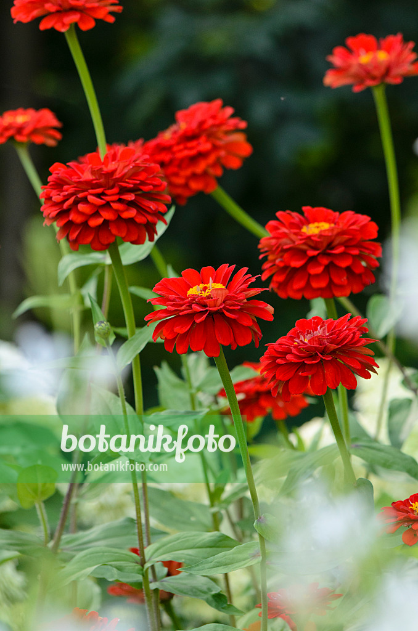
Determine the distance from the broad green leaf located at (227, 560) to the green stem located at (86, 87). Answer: 345 millimetres.
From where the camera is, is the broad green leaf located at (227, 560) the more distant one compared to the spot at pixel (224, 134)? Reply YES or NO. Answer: NO.
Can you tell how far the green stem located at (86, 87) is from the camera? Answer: 700 millimetres.
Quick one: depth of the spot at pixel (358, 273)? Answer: 651 millimetres.
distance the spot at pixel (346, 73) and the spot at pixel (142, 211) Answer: 330 millimetres.
